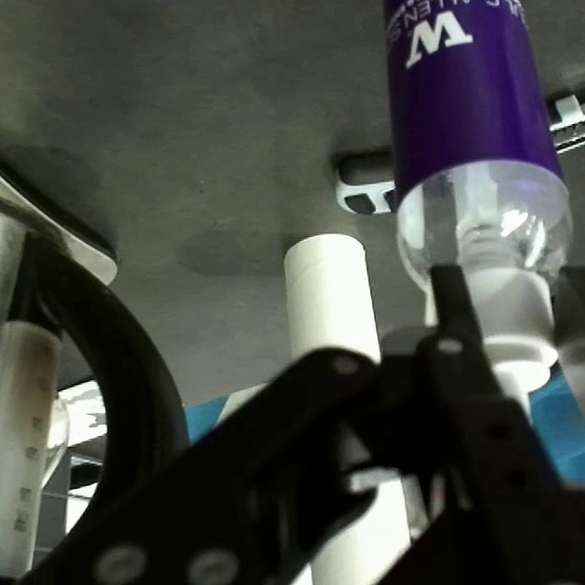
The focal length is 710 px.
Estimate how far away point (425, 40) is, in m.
0.211
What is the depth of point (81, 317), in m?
0.324
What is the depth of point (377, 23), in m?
0.308
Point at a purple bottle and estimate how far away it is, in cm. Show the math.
Pixel: (477, 175)
Opposite edges: (394, 144), (550, 135)
Apparent size = √((550 - 394)² + (144 - 135)²) = 156 px
Actual size ≈ 4.3 cm
Depth = focal length · actual size / apparent size = 710 · 4.3 / 156 = 19.6 cm
